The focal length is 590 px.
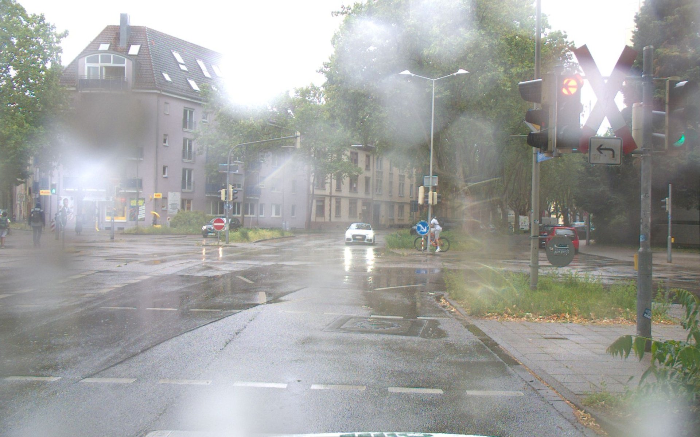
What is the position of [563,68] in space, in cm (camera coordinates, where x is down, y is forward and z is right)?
(-167, 703, 248)

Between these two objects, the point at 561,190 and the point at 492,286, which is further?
the point at 492,286

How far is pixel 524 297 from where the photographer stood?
391 inches

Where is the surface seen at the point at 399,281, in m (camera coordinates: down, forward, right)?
(2.96, 27.56, 2.03)

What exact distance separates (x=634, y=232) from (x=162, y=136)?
40088mm

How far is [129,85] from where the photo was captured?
52.6 m

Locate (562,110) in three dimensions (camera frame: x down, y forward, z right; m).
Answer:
(-1.20, 7.05, 2.47)

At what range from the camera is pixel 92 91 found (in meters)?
51.7

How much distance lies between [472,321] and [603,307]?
2409 millimetres

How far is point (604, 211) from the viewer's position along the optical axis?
41.5m

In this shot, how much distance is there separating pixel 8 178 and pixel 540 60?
205ft

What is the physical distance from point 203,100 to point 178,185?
328 inches

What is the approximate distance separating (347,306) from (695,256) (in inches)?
205

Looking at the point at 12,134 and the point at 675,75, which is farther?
the point at 12,134

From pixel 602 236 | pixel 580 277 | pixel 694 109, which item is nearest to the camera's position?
pixel 694 109

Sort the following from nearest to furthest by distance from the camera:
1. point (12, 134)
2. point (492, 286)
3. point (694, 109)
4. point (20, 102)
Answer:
point (694, 109) < point (492, 286) < point (12, 134) < point (20, 102)

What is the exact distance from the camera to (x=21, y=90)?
135 feet

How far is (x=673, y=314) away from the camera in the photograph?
396 inches

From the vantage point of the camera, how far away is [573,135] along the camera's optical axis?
6.84 m

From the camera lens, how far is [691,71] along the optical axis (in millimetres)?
6694

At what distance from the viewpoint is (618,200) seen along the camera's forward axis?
39109mm

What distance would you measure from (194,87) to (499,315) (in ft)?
176

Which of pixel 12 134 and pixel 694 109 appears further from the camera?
pixel 12 134
